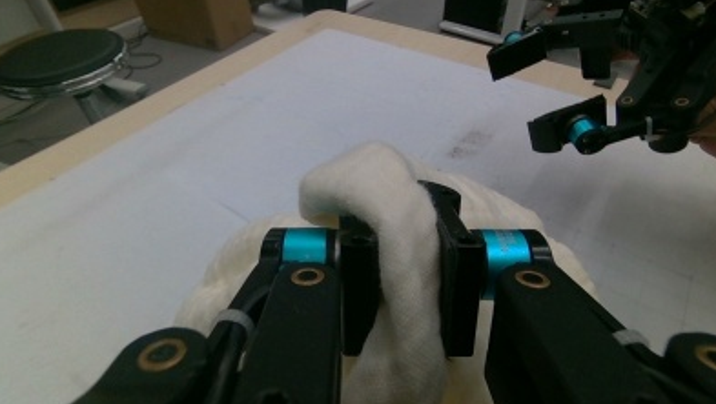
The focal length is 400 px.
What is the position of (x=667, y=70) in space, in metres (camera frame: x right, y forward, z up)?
(0.162, 0.204, 0.069)

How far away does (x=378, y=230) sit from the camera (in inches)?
3.46

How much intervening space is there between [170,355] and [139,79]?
2092mm

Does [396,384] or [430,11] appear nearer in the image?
[396,384]

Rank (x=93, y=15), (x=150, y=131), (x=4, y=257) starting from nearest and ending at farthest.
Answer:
(x=4, y=257), (x=150, y=131), (x=93, y=15)

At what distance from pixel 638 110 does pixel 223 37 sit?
6.913ft

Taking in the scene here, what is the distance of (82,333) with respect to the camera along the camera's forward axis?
0.251 metres

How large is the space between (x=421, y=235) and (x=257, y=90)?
1.359 feet

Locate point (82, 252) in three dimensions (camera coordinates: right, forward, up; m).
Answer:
(-0.209, 0.298, -0.038)

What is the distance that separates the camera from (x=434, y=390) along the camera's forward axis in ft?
0.273

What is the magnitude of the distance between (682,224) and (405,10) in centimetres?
221.9

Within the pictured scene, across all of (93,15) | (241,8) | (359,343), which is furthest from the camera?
(93,15)

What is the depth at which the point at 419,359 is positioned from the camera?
82 mm

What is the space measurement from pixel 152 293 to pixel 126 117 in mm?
251

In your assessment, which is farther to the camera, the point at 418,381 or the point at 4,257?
the point at 4,257

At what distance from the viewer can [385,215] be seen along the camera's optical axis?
0.293 ft

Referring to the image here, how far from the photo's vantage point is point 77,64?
0.966 metres

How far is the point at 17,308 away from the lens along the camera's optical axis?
0.874 ft

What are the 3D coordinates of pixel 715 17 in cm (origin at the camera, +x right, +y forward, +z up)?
(17.7, 19.4, 9.2)

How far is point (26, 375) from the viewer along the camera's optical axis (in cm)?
23.4

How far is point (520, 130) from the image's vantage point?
1.259 feet

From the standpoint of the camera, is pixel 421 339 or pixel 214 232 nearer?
pixel 421 339

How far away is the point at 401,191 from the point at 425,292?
2.5 cm
